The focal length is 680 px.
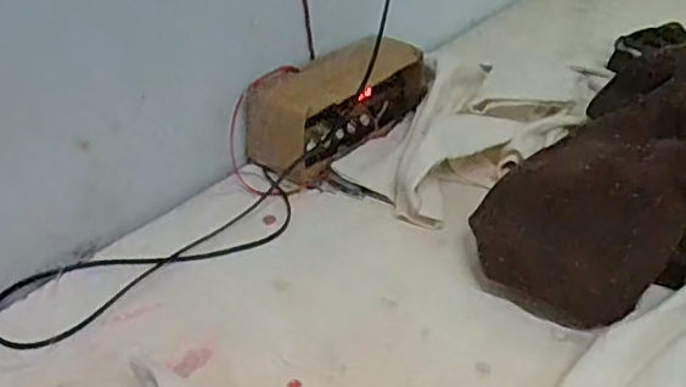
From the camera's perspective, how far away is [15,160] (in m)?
0.469

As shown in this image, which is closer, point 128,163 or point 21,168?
point 21,168

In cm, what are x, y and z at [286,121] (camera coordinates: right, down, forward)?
(-5.2, -6.6, 62.6)

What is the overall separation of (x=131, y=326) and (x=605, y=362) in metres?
0.318

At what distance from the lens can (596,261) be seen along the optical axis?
0.468 metres

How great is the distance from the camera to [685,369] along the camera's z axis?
16.20 inches

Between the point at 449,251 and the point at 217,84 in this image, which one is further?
the point at 217,84

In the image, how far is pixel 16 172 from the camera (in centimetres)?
47.5

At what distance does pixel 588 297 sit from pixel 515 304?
52mm

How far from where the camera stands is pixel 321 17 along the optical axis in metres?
0.670

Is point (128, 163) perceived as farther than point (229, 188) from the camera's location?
No

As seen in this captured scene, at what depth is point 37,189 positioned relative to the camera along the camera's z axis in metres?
0.496

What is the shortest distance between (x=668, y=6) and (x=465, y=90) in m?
0.594

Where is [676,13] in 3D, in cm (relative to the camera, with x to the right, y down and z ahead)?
(52.8, -28.4, 107.8)

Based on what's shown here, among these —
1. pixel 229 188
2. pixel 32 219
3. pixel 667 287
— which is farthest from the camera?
pixel 229 188

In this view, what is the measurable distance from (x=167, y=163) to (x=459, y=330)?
28.1cm

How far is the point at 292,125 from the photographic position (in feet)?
2.057

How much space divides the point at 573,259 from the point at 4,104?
395 mm

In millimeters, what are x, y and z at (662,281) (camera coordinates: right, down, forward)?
(211, 58, 451)

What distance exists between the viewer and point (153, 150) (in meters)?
0.568

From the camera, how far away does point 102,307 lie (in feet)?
1.610

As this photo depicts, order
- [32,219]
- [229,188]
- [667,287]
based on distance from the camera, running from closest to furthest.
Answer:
[667,287] → [32,219] → [229,188]

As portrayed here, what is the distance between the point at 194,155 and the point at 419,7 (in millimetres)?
402
